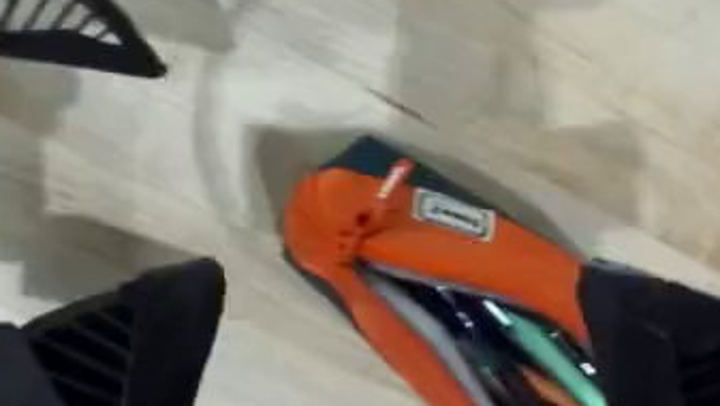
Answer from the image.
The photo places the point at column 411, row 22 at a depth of 37cm.
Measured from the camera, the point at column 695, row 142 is 38cm away.
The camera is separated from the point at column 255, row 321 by 40cm.
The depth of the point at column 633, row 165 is 38cm.
